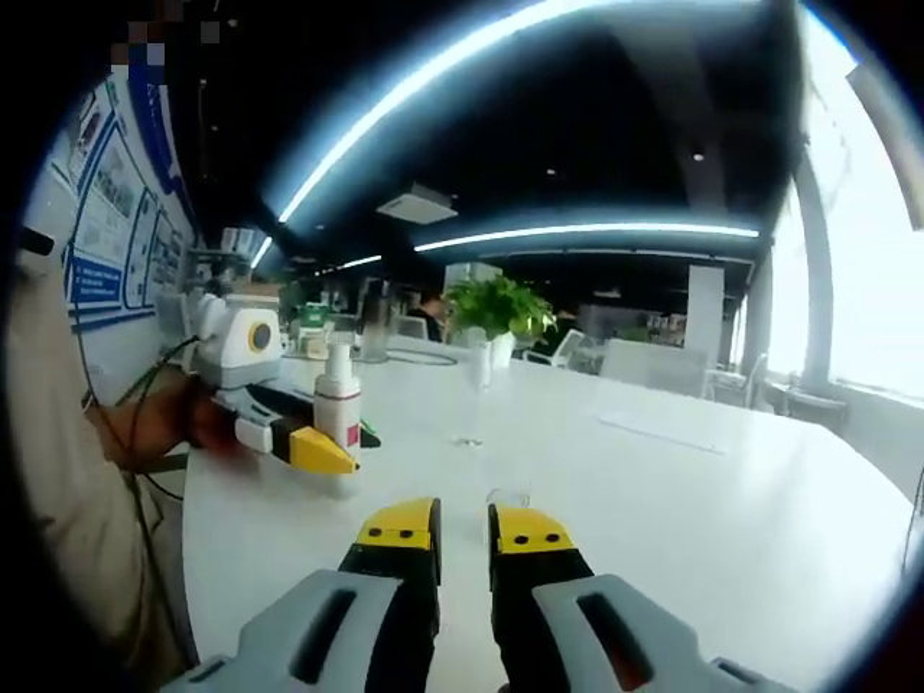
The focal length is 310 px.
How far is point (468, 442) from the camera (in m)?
0.351
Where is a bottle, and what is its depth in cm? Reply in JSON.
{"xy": [335, 386], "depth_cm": 18.9}
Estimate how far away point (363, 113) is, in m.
2.019
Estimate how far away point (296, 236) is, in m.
4.905
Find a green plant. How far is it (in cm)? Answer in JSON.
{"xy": [498, 303], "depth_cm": 95.6}
